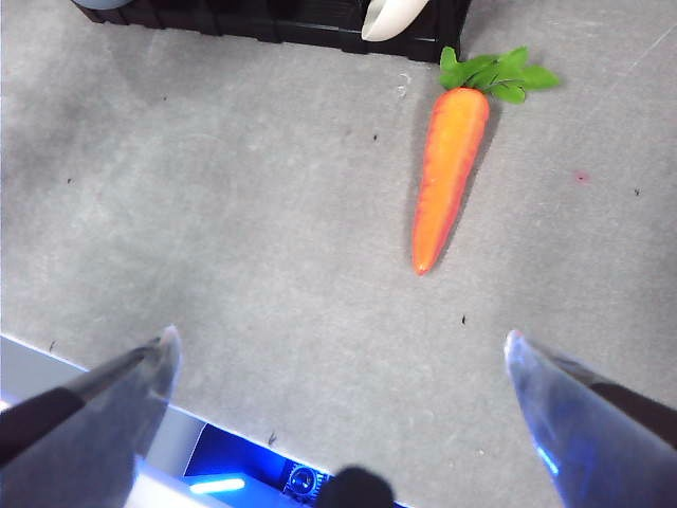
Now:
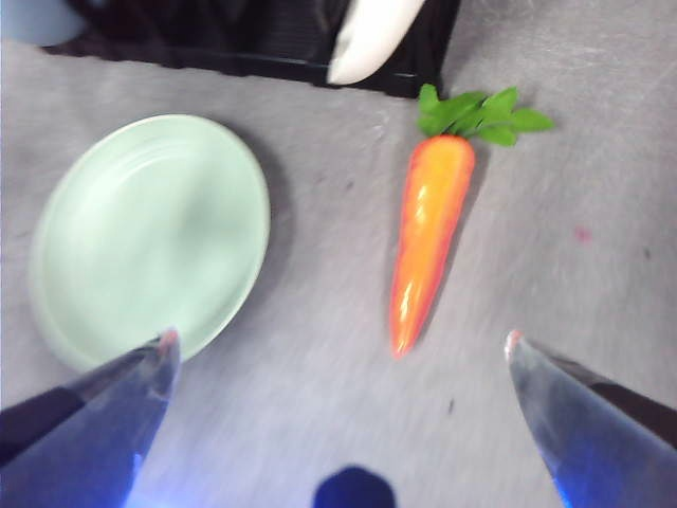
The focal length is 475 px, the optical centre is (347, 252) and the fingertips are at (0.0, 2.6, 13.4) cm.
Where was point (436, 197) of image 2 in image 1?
[455, 140]
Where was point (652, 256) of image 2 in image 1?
[641, 194]
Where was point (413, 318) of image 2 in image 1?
[432, 244]
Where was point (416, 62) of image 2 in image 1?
[438, 28]
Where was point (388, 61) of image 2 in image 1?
[416, 22]
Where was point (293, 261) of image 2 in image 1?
[323, 202]
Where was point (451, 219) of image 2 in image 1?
[467, 160]
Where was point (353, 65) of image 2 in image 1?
[385, 23]
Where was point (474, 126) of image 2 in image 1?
[489, 82]
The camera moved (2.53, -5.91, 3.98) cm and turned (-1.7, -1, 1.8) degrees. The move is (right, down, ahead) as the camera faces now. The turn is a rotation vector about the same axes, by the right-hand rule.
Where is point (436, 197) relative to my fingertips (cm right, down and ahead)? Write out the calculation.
Match in image 1: (455, 140)
Lens distortion: small
Corrected for the turn = (455, 140) rotated by (1.7, 1, -1.8) degrees = (461, 121)
Shift in y = 121 - 197 = -76 px
Pixels from centre = 121 - 252 = -131 px
Depth = (focal length × move down - pixels from centre × move ahead) / shift = (475 × (-5.91) - (-131) × 3.98) / (-76) = (-2807.25 - (-521.38)) / (-76) = -2285.87 / (-76) = 30.1 cm
Right of the camera = (x - centre x) × depth / focal length = (436 - 347) × 30.1 / 475 = 5.6 cm
Down from the camera = (y - centre y) × depth / focal length = (197 - 252) × 30.1 / 475 = -3.5 cm
From the fingertips = (right, down, depth) - fingertips = (5.6, -3.5, 30.1) - (0.0, 2.6, 13.4) = (5.6, -6.1, 16.7) cm
Between the fingers? no
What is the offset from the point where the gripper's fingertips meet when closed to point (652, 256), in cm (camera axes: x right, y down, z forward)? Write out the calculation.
Match in image 1: (641, 194)
Lens distortion: small
Corrected for the turn = (641, 194) rotated by (1.7, 1, -1.8) degrees = (652, 169)
Shift in y = 169 - 256 = -87 px
Pixels from centre = 169 - 252 = -83 px
Depth = (focal length × move down - pixels from centre × move ahead) / shift = (475 × (-5.91) - (-83) × 3.98) / (-87) = (-2807.25 - (-330.34)) / (-87) = -2476.91 / (-87) = 28.5 cm
Right of the camera ≈ 18.1 cm
Down from the camera ≈ 0.3 cm
From the fingertips = (right, down, depth) - fingertips = (18.1, 0.3, 28.5) - (0.0, 2.6, 13.4) = (18.1, -2.3, 15.1) cm
Between the fingers? no
